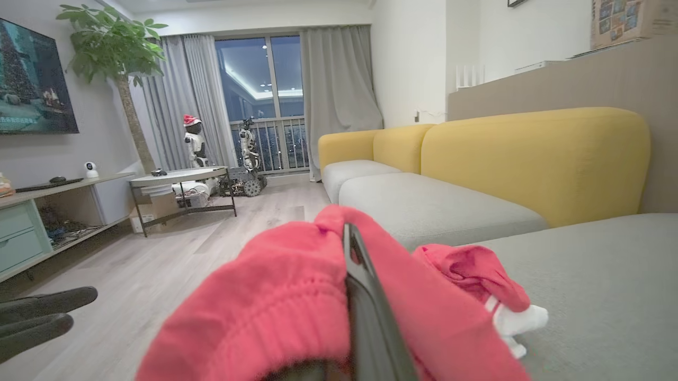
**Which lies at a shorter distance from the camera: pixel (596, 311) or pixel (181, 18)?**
pixel (596, 311)

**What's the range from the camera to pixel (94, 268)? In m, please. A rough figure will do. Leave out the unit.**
1.6

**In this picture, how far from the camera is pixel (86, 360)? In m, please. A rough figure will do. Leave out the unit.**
0.9

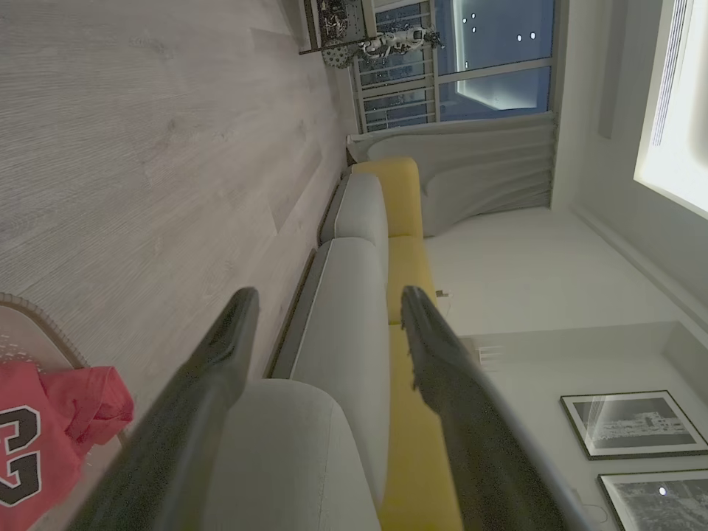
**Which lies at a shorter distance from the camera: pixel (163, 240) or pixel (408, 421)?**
pixel (163, 240)

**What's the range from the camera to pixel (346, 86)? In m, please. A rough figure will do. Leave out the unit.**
3.5

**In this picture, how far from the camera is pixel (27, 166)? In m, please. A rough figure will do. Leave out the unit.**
0.5

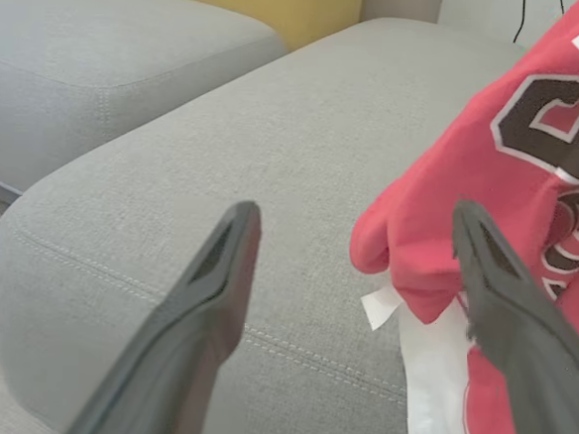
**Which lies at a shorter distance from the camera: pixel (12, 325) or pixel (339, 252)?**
pixel (339, 252)

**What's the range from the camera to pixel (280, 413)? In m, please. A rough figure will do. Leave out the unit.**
0.4

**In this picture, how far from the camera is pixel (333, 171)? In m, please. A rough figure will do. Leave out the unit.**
0.5

